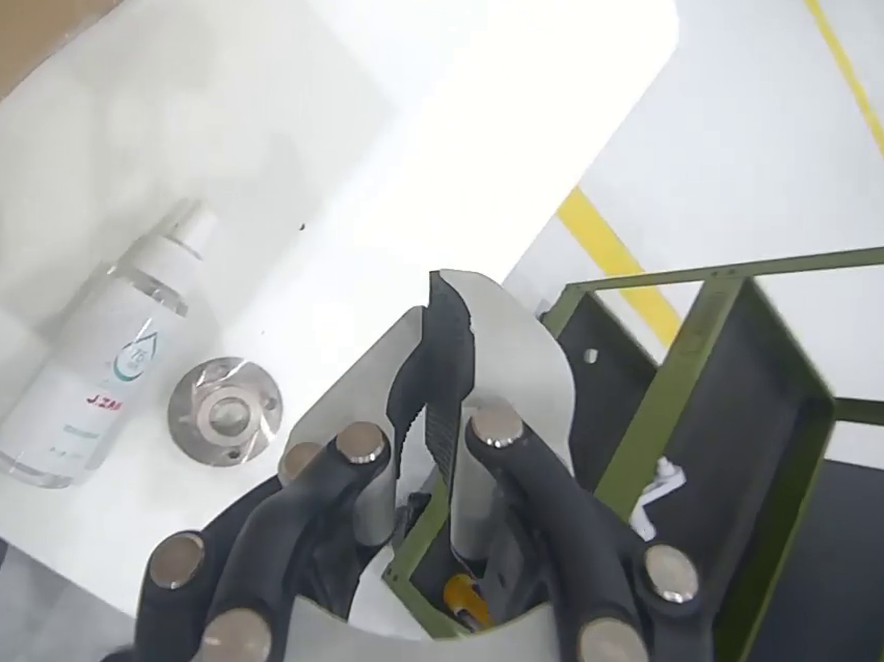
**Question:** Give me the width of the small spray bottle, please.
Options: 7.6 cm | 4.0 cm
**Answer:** 4.0 cm

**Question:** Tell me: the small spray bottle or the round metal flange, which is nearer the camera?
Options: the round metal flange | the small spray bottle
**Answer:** the small spray bottle

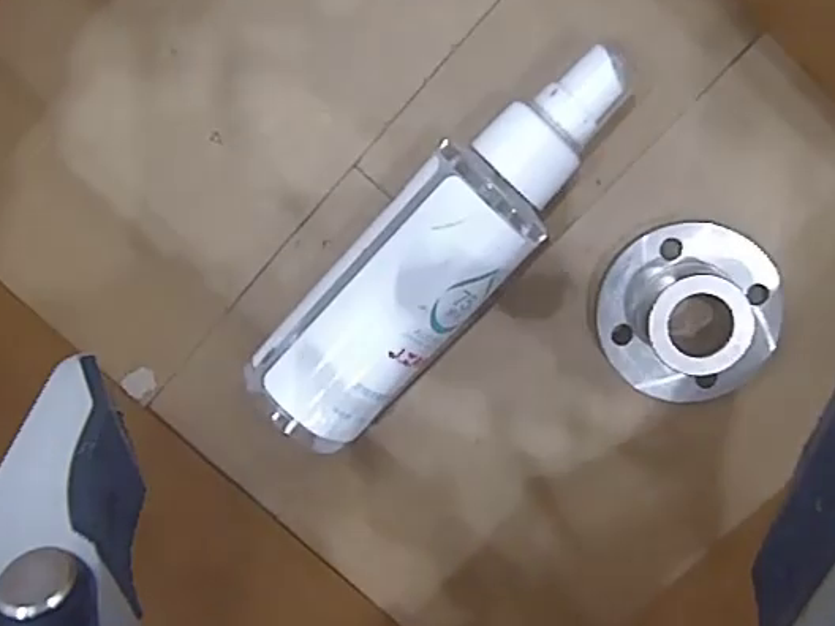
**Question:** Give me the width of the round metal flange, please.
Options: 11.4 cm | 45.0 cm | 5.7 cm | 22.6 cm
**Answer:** 5.7 cm

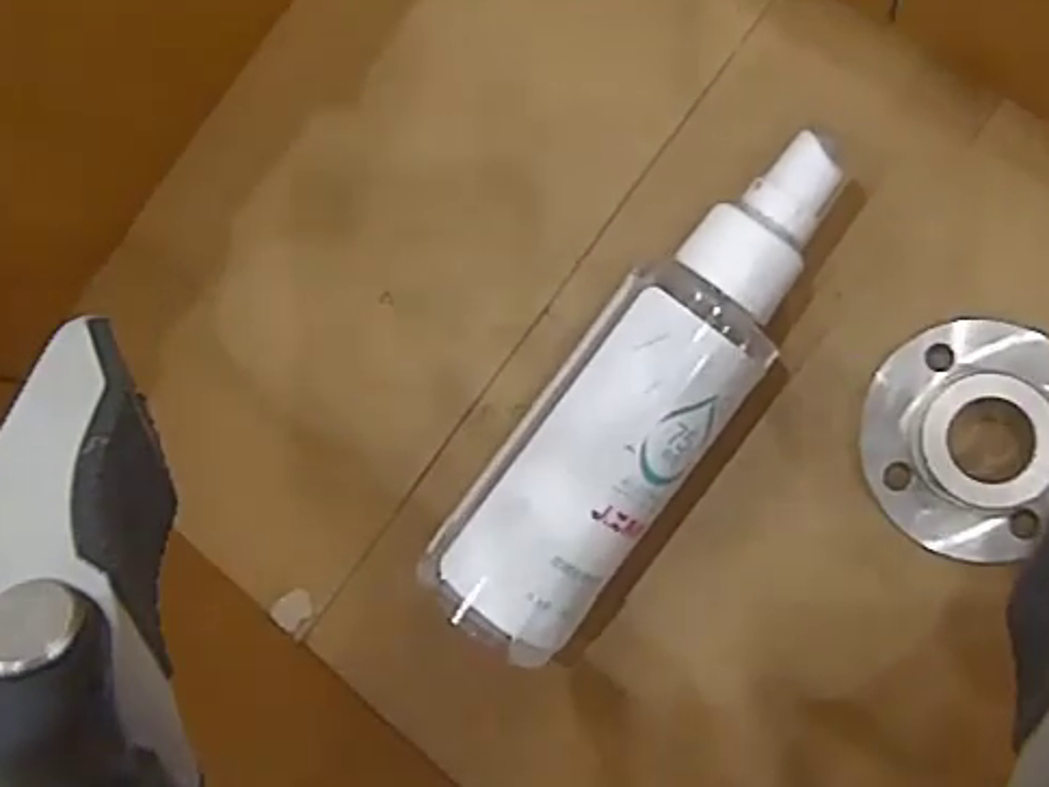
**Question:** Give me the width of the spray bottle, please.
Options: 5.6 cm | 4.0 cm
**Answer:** 4.0 cm

